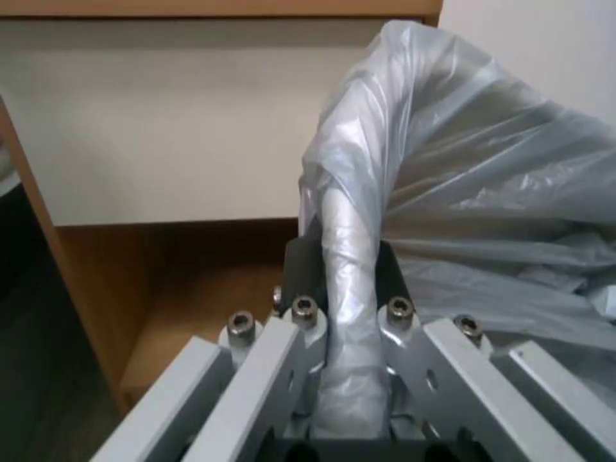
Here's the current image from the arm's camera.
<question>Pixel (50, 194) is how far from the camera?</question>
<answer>29.9 centimetres.</answer>
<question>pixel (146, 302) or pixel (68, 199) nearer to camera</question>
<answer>Pixel (68, 199).</answer>
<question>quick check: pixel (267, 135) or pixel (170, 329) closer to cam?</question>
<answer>Pixel (267, 135).</answer>
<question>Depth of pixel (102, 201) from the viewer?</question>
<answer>30.5 centimetres.</answer>
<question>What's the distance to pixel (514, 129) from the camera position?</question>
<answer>14.9 centimetres.</answer>
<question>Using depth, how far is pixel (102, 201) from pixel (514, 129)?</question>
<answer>33.9 centimetres.</answer>
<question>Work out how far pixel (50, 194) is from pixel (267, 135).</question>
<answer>21.7 centimetres.</answer>
